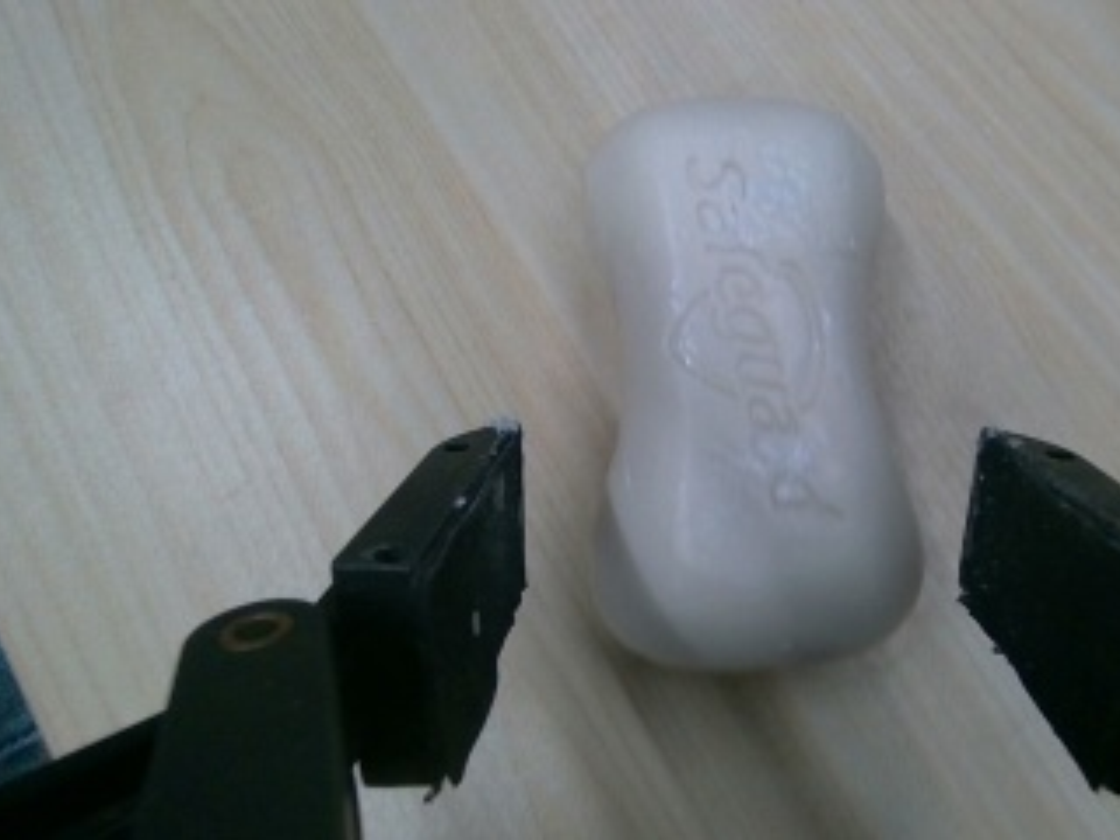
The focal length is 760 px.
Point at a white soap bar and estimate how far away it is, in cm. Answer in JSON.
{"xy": [757, 568], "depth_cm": 10.9}
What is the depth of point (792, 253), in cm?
11.7
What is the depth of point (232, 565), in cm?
13.3
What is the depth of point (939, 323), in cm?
14.9
